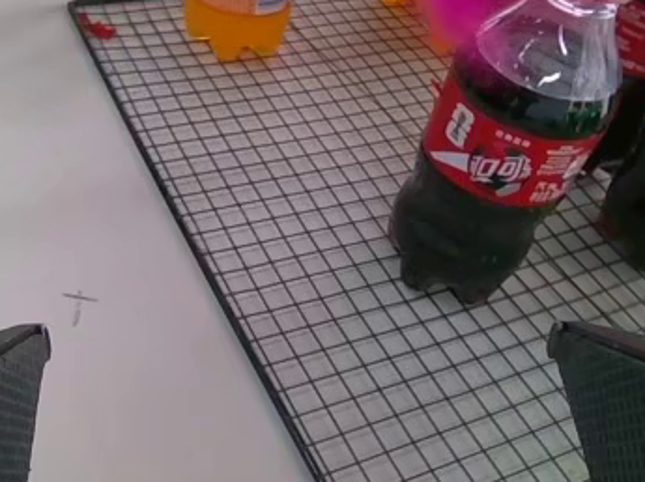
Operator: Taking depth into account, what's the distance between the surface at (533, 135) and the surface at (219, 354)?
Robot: Roughly 14.1 cm in a straight line.
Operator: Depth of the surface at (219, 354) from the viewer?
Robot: It's 29.0 cm away.
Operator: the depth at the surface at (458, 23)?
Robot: The camera is 28.0 cm from the surface at (458, 23).
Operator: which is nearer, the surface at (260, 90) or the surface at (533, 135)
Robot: The surface at (533, 135) is closer to the camera.
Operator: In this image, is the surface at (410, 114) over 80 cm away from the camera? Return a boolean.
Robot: False
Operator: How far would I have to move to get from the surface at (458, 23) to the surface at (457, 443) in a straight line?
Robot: My estimate is 15.7 cm.
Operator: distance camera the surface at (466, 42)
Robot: It's roughly 28.0 cm from the lens.
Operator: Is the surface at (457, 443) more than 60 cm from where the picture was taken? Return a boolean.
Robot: False
